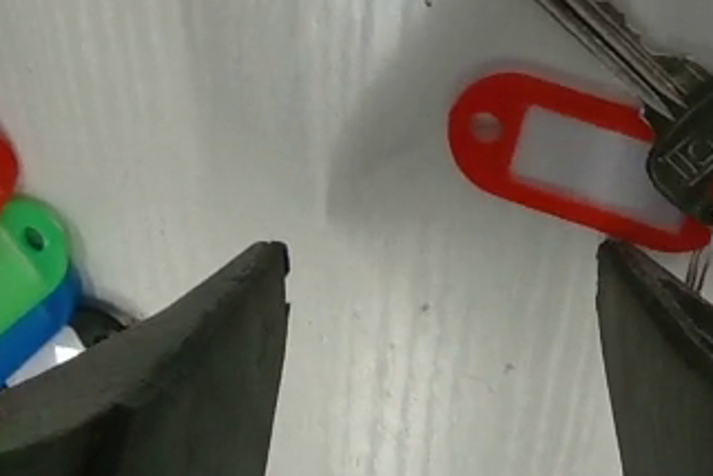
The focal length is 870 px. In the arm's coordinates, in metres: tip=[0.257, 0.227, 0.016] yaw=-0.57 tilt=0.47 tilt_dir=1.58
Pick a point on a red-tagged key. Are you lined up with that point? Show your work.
Red-tagged key: at (554, 147)
Where the gripper would land: (457, 228)
Offset right in the picture ≈ 0.016 m
Offset up in the picture ≈ 0.019 m
Picture right, in the arm's axes = (cos(yaw), sin(yaw)) = (cos(-0.57), sin(-0.57)) = (0.842, -0.540)
Picture up, in the arm's axes = (-sin(yaw), cos(yaw)) = (0.540, 0.842)
Move = offset right × picture right + offset up × picture up = 0.016 × (0.842, -0.540) + 0.019 × (0.540, 0.842) = (0.024, 0.007) m
New position = tip + move = (0.257, 0.227) + (0.024, 0.007) = (0.281, 0.234) m
Length of the move = √(0.024² + 0.007²) = 0.025 m
Lined up (within 0.02 m)? 0.025 ≥ 0.02, so no
